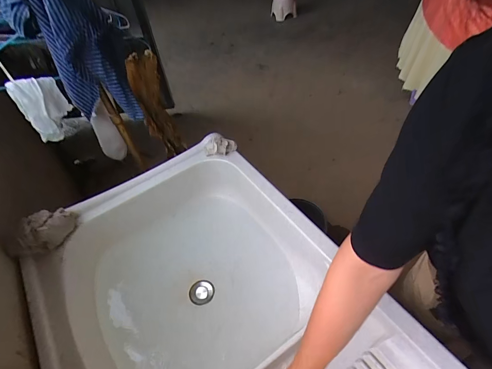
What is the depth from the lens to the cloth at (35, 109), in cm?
70.5
